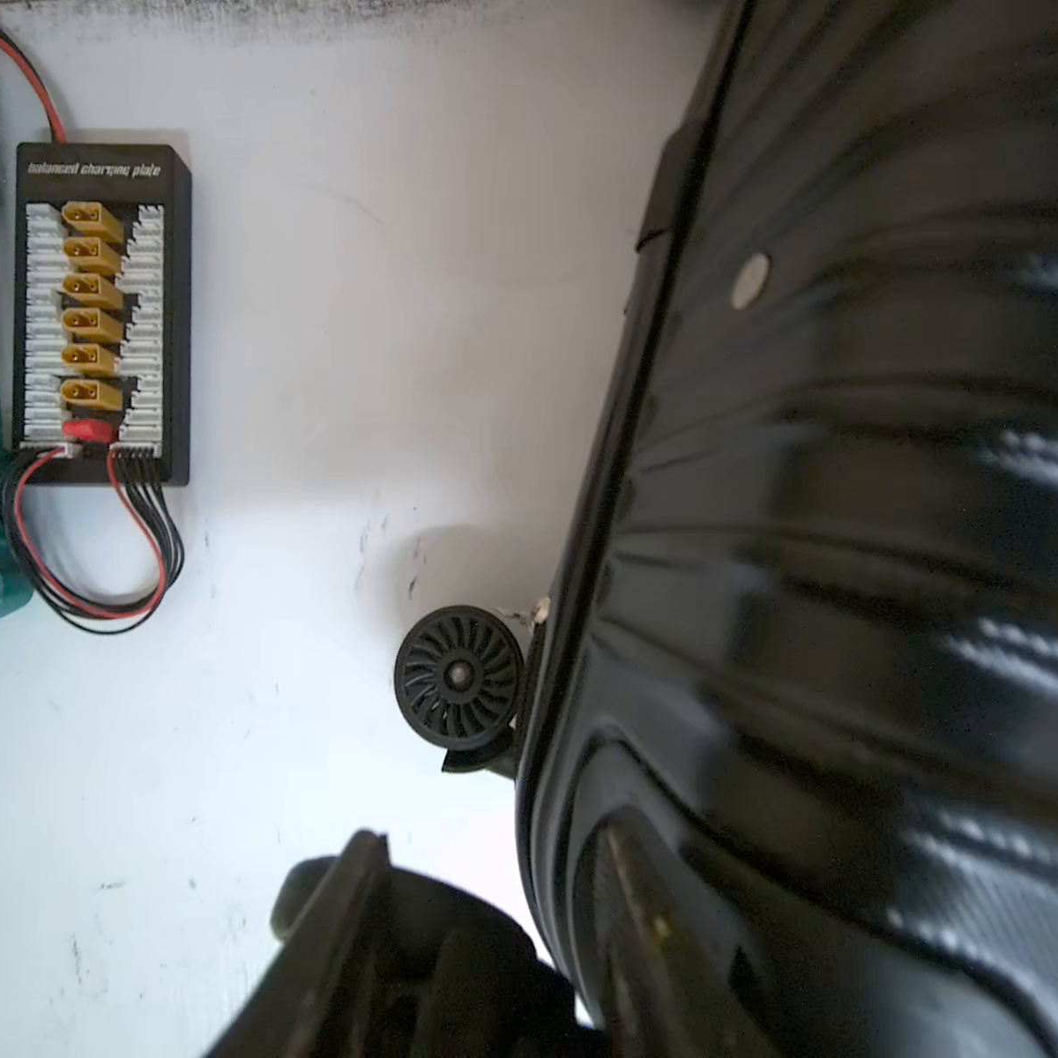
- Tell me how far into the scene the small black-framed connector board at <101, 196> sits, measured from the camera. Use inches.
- 9.9 in.
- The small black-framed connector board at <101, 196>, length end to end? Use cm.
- 13.6 cm.
